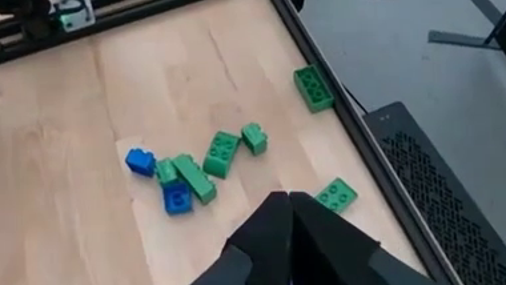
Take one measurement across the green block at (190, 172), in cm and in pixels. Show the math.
True size ~ 7.1 cm
Opposite edges: (177, 156), (212, 199)
Size in the image = sqrt((212 - 177)**2 + (199 - 156)**2) = 55 px
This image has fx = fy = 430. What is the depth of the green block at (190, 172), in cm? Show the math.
Depth = focal length * true size / size in the image = 430 * 7.1 / 55 = 55.5 cm
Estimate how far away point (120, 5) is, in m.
0.719
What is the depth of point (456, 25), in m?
1.807
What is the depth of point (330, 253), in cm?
7.4
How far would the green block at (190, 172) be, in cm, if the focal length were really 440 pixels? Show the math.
Depth = focal length * true size / size in the image = 440 * 7.1 / 55 = 56.8 cm
